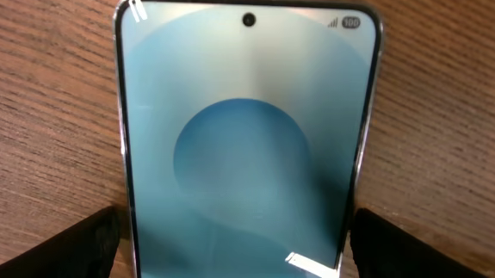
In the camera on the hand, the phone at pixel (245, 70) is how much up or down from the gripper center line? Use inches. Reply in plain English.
Shift 2 inches up to line up.
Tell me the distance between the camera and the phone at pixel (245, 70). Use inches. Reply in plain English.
Around 3 inches.
